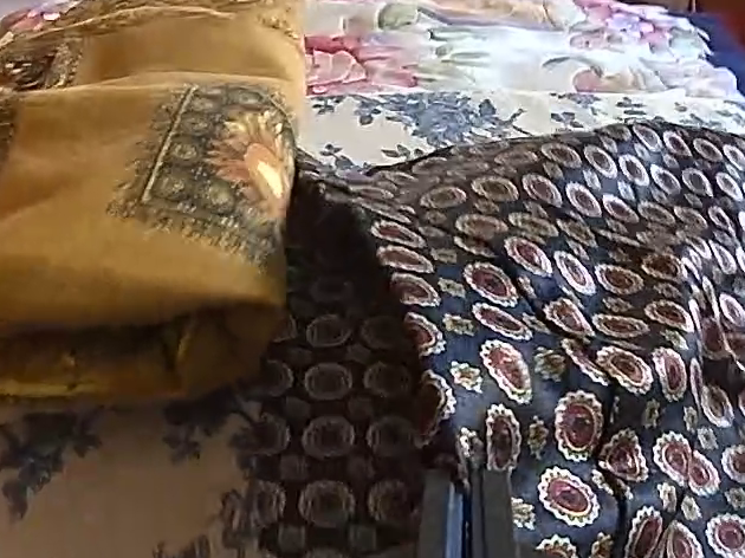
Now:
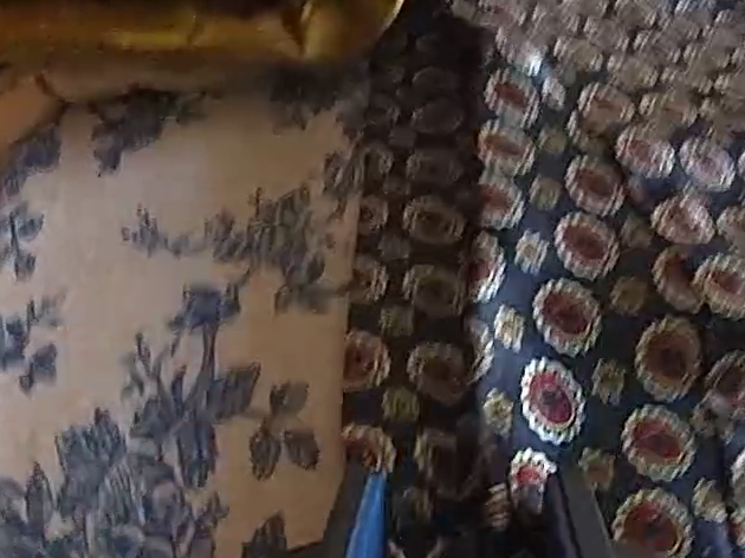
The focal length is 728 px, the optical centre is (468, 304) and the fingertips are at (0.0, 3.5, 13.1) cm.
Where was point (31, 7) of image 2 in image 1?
out of view
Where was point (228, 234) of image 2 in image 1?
out of view
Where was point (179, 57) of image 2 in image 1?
[65, 398]
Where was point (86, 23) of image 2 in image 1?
out of view
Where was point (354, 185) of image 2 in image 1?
[250, 528]
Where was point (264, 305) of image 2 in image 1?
out of view
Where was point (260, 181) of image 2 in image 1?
[161, 532]
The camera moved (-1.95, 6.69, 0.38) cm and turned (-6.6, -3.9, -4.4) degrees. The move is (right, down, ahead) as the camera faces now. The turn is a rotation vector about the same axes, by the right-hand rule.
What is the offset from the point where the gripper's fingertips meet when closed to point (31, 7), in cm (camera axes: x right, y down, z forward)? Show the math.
Match in image 1: out of view, so can't triangulate
Estimated depth ≈ 17.2 cm
Right of the camera ≈ -12.8 cm
Down from the camera ≈ -8.7 cm
From the fingertips = (right, down, depth) - fingertips = (-12.8, -8.7, 17.2) - (0.0, 3.5, 13.1) = (-12.8, -12.2, 4.1) cm
Would the fingertips close on that exact spot? no
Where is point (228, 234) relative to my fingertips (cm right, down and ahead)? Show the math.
Match in image 1: out of view, so can't triangulate
Estimated depth ≈ 17.1 cm
Right of the camera ≈ -5.9 cm
Down from the camera ≈ -1.7 cm
From the fingertips = (right, down, depth) - fingertips = (-5.9, -1.7, 17.1) - (0.0, 3.5, 13.1) = (-5.9, -5.2, 4.0) cm
Would the fingertips close on that exact spot? no
